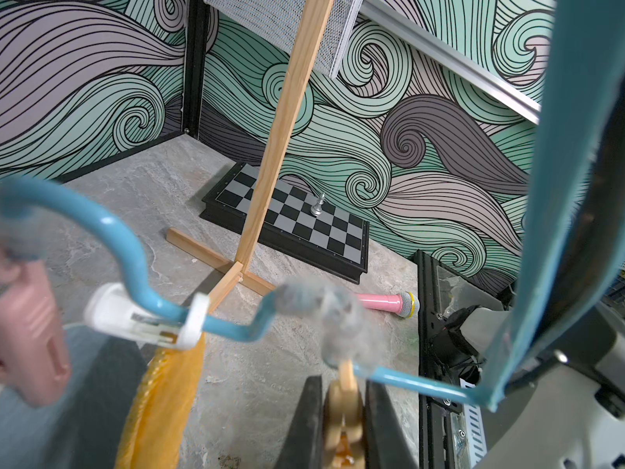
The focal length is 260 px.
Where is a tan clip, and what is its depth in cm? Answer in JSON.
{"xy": [345, 410], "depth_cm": 7.5}
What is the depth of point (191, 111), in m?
0.704
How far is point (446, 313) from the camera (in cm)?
64.2
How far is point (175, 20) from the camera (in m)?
0.565
